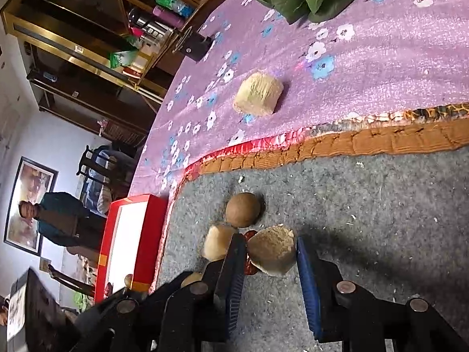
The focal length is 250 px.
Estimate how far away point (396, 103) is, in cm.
12.3
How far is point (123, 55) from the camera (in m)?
1.598
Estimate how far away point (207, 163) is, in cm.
24.3
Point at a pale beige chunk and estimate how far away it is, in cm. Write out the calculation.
Location: (273, 250)
Opposite edges: (270, 226), (271, 275)
Size in the image = sqrt((271 - 270)**2 + (275 - 226)**2) = 49 px
Real size ~ 2.5 cm
Depth = focal length * real size / size in the image = 250 * 2.5 / 49 = 12.8 cm
